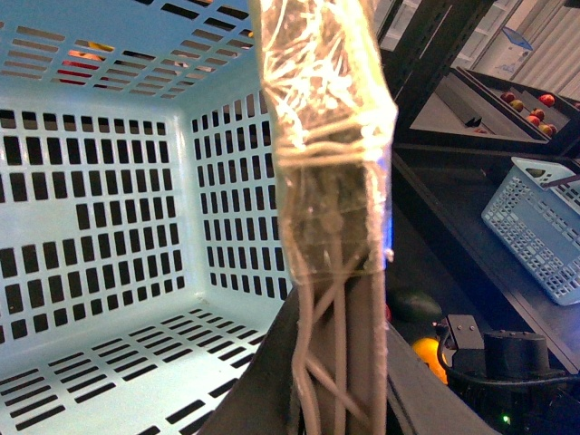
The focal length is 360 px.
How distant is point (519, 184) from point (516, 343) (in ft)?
2.799

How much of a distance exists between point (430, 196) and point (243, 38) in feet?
2.704

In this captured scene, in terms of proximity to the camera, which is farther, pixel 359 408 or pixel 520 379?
pixel 520 379

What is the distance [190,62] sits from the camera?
249mm

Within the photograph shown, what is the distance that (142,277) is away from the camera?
1.080 ft

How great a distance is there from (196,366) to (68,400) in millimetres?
82

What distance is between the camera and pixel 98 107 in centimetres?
29.3

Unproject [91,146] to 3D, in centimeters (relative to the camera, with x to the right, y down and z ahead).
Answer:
(-16.3, -6.2, 29.5)

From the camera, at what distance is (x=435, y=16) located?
890mm

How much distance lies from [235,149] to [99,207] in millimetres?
125

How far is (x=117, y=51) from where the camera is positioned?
216mm

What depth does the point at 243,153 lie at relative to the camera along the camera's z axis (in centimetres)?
29.4

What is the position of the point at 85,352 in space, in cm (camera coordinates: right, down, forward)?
(-16.1, 10.2, 28.2)

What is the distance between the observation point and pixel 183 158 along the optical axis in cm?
34.6

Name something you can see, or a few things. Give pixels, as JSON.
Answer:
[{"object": "handle", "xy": [564, 181]}]

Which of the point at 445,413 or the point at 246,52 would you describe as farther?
the point at 246,52

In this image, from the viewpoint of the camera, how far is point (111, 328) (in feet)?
1.007
